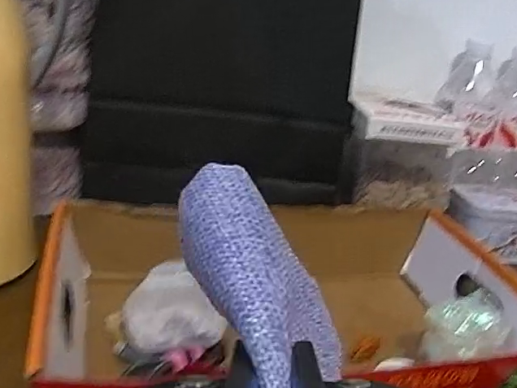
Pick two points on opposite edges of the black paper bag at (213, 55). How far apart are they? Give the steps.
True span: about 25.5 cm
Opposite edges: (89, 48), (354, 65)
Span in pixels = sqrt((354 - 89)^2 + (65 - 48)^2) = 266 px
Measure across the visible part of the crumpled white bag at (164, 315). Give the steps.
True span: about 5.2 cm
Opposite edges: (141, 281), (186, 346)
Span in pixels = sqrt((186 - 141)^2 + (346 - 281)^2) = 79 px
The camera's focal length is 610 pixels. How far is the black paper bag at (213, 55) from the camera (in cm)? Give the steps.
Depth = focal length * true span / span in pixels = 610 * 25.5 / 266 = 58.5 cm
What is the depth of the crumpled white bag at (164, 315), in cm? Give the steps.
Depth = focal length * true span / span in pixels = 610 * 5.2 / 79 = 40.2 cm
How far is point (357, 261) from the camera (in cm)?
54.6
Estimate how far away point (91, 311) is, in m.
0.45
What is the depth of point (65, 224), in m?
0.44
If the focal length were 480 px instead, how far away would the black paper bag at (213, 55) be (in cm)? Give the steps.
Depth = focal length * true span / span in pixels = 480 * 25.5 / 266 = 46.0 cm
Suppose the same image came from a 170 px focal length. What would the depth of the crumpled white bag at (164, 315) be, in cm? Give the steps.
Depth = focal length * true span / span in pixels = 170 * 5.2 / 79 = 11.2 cm
